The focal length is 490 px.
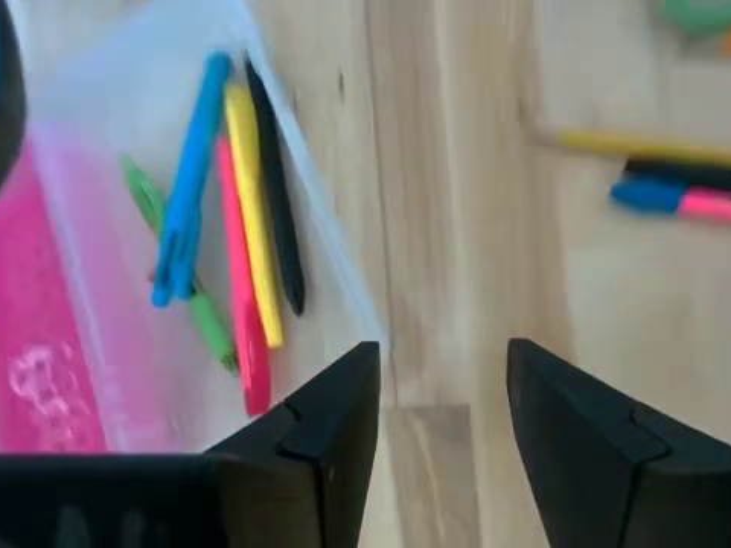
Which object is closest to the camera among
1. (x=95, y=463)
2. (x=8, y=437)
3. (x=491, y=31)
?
(x=95, y=463)

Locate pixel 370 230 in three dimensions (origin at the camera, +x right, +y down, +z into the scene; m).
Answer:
(0.003, -0.020, 0.229)

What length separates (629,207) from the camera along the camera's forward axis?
184 millimetres

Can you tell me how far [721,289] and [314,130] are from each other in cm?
19.0

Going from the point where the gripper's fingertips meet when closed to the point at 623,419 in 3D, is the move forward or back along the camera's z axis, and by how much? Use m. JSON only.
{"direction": "back", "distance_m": 0.042}

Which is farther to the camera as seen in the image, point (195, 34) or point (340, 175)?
point (195, 34)

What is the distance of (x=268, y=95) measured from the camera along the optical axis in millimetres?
243

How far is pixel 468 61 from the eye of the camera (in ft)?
0.721

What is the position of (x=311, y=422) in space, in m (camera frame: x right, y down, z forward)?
(-0.007, 0.021, 0.069)

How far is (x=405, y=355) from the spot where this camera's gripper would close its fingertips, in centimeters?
10.7

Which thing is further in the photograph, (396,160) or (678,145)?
(396,160)

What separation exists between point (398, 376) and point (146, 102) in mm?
209

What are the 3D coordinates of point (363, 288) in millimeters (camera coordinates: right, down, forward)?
(-1, 7, 225)

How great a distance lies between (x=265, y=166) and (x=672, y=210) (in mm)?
178

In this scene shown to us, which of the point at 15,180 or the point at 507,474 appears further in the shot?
the point at 15,180

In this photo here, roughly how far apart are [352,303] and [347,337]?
0.050 feet

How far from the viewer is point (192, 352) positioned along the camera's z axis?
25.0 centimetres

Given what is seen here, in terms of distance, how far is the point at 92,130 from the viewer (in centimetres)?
28.8

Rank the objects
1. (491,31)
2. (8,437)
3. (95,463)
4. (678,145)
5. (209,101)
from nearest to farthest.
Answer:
(95,463)
(678,145)
(491,31)
(209,101)
(8,437)

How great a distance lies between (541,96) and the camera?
205 millimetres

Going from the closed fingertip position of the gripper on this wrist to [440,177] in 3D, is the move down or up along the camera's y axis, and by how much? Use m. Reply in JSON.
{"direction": "up", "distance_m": 0.063}

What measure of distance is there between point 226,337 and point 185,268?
3.8 centimetres

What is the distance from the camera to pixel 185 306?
25.4 centimetres

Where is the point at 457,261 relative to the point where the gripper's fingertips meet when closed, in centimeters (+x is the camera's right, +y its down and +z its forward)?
(2.2, -2.6, 10.2)

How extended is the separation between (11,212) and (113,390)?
16.8cm

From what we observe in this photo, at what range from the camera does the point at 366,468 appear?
0.292 ft

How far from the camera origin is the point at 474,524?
0.194 metres
